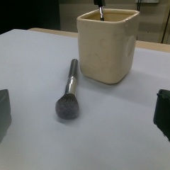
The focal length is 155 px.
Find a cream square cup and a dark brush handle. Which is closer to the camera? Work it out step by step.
Cream square cup: pixel (107, 44), depth ≈ 22.5 cm
Dark brush handle: pixel (100, 7), depth ≈ 28.0 cm
Compare the depths: 22.5 < 28.0
Closer: cream square cup
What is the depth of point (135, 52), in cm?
36.4
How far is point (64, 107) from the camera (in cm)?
20.9
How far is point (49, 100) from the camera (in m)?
0.255
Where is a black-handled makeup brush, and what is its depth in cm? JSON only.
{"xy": [69, 93], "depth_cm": 23.3}
